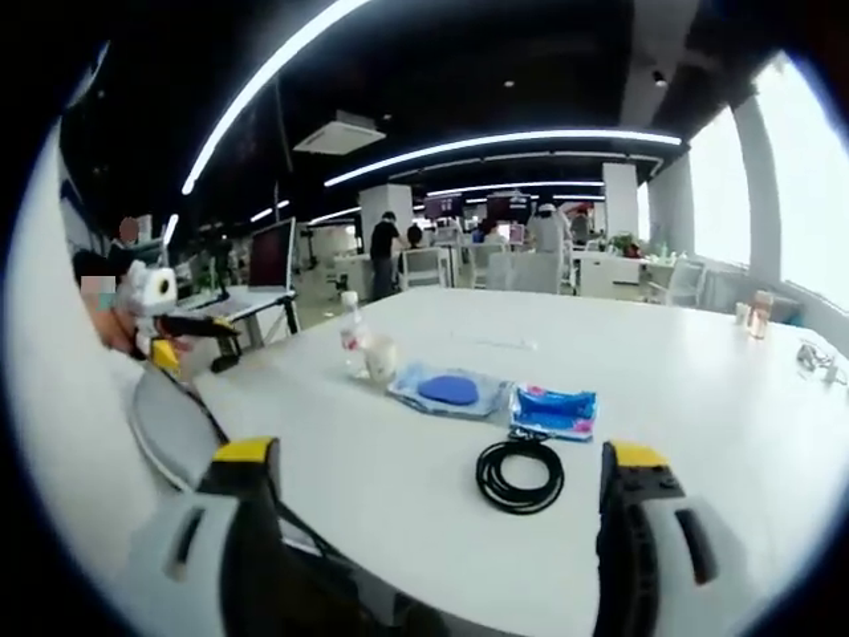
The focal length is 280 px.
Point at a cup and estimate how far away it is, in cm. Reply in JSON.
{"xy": [381, 351], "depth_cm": 50.2}
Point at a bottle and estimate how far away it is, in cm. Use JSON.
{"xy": [352, 332], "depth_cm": 53.1}
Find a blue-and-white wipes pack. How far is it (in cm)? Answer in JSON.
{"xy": [467, 394], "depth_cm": 45.8}
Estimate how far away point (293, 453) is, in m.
0.34
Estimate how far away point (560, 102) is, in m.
2.42
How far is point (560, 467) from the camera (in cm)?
27.1
